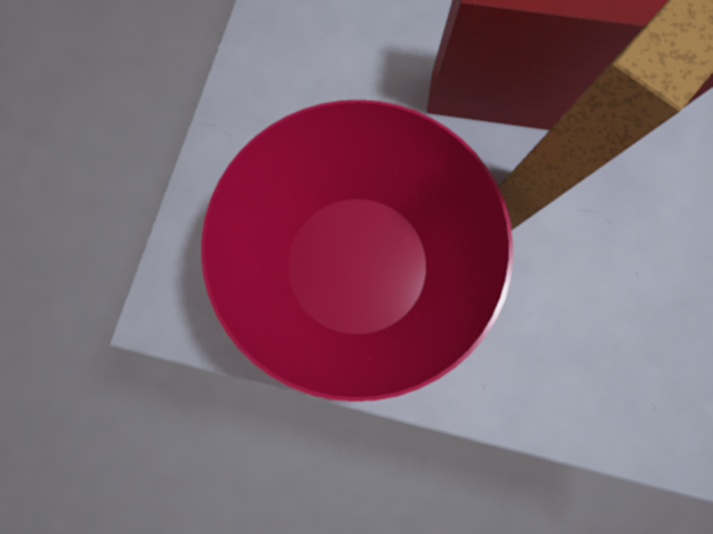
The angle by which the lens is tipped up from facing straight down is 11 degrees.
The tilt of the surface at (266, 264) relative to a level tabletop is 61 degrees.
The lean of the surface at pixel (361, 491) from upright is 90 degrees.
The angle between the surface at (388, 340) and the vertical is 30 degrees.
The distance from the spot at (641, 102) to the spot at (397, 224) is 17.7 centimeters.
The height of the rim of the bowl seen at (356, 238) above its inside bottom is 7.6 centimeters.
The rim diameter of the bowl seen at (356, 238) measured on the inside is 17.8 centimeters.
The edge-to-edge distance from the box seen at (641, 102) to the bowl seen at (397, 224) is 1.4 centimeters.
